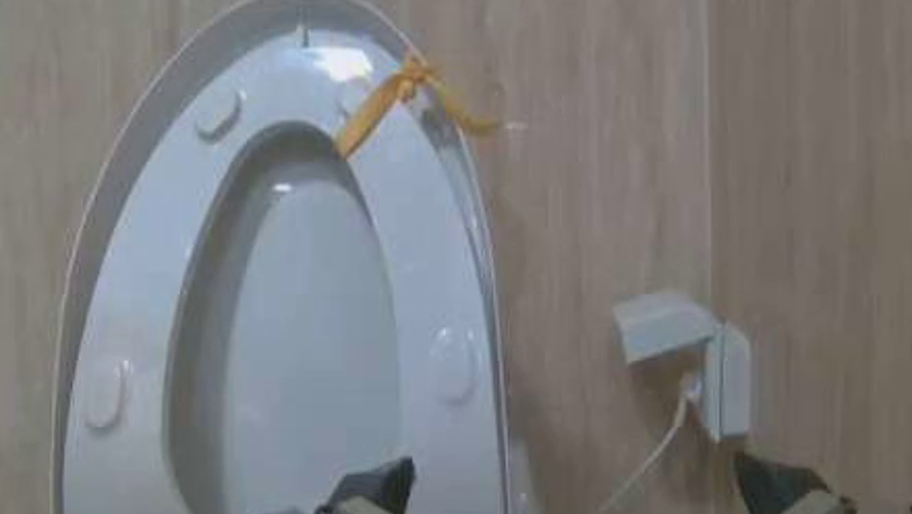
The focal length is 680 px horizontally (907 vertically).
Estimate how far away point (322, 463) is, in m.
0.62
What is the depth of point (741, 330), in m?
0.83
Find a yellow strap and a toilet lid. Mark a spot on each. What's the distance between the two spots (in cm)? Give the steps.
Yellow strap: pixel (401, 86), depth ≈ 60.3 cm
Toilet lid: pixel (280, 324), depth ≈ 62.6 cm
Gap across the image ≈ 19.9 cm
Depth gap = 62.6 - 60.3 = 2.3 cm
Straight-line distance = √(gap across the image² + depth gap²) = √(19.9² + 2.3²) = 20.0 cm
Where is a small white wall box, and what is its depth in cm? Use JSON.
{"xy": [658, 324], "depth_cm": 81.9}
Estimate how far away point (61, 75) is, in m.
0.87
